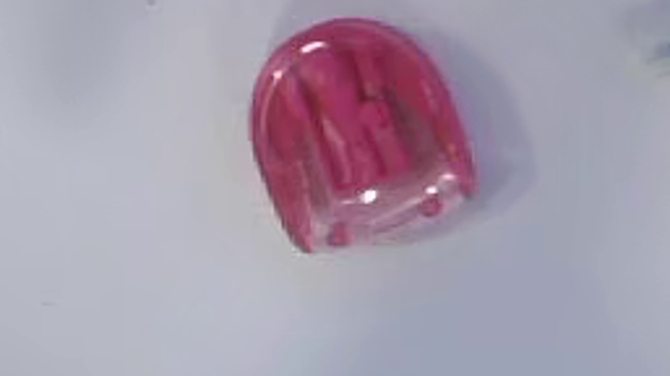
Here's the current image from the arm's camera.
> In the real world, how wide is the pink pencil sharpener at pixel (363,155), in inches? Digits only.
1.4
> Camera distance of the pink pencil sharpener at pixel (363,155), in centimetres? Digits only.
22.9
